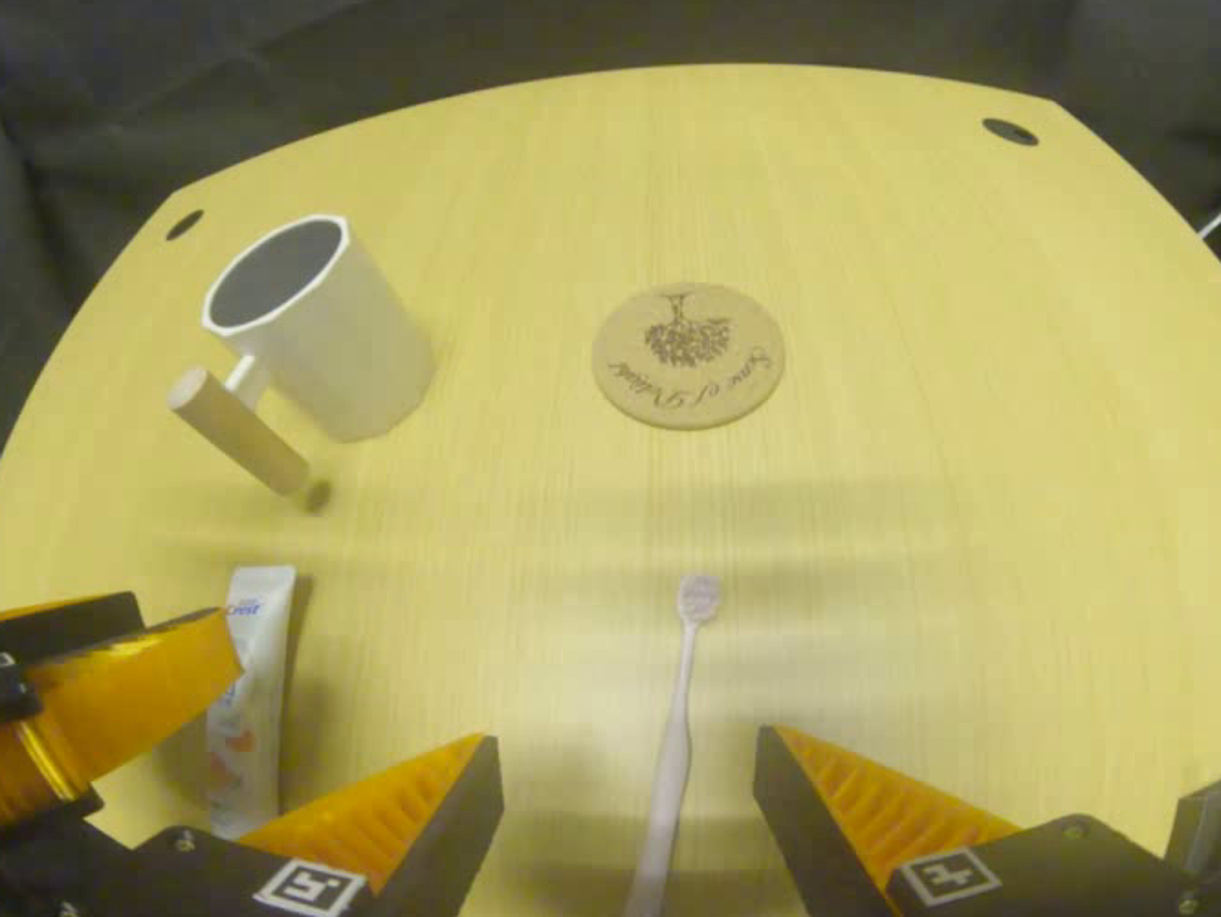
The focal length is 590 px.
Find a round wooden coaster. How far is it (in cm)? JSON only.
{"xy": [690, 342], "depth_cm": 28.5}
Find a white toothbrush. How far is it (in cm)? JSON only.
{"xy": [699, 589], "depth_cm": 23.2}
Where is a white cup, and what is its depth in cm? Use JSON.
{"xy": [299, 310], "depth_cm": 19.9}
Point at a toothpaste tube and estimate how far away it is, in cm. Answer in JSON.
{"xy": [242, 718], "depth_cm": 20.0}
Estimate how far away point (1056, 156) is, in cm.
33.5
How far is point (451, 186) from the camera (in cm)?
39.6
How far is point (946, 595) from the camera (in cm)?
21.4
